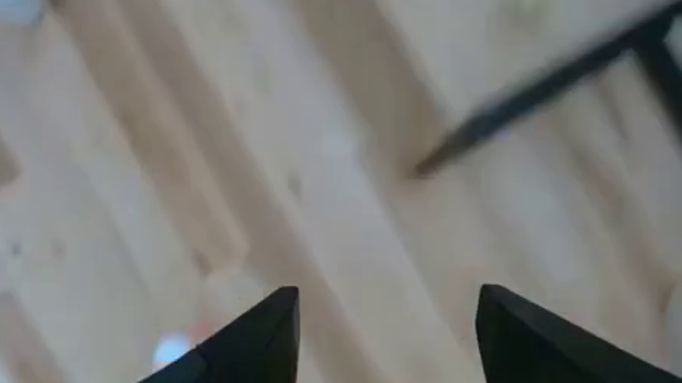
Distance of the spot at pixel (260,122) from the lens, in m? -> 0.417
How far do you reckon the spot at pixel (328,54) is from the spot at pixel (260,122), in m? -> 0.080
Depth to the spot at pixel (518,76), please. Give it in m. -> 0.425
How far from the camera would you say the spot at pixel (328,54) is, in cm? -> 42.4
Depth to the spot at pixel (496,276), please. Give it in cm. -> 41.0
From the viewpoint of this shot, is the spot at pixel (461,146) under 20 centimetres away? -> no
